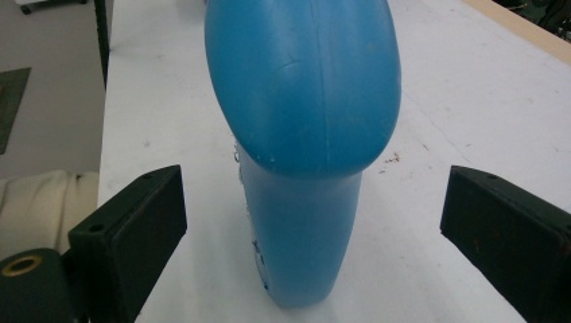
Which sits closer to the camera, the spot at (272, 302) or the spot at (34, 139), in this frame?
the spot at (272, 302)
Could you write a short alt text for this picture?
A smooth blue plastic object with a rounded top stands between two dark gripper fingers.
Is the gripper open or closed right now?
The gripper is open, with its two fingers spread apart.
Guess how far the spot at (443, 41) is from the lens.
37.2cm
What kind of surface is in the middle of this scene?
It is a white, slightly marked tabletop.
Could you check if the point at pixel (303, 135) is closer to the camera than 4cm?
no
